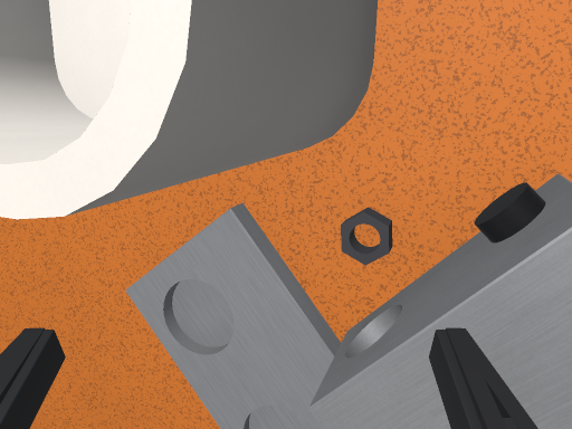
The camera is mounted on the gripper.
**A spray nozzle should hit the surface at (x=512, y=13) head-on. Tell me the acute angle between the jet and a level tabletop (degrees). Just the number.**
90

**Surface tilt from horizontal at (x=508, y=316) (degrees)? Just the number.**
0

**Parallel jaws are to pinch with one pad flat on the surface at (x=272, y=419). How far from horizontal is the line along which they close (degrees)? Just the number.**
90

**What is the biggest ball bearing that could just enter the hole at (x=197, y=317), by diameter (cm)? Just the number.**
3

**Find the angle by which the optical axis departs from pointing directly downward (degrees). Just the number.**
24

